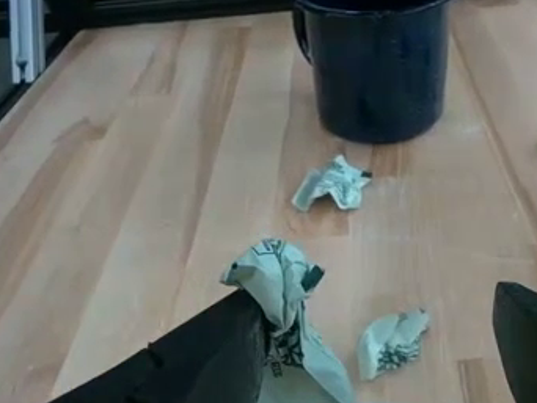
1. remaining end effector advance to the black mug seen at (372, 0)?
Estimated 28.5 cm.
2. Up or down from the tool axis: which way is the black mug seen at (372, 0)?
You'd move up.
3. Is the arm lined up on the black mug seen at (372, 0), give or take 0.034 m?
No
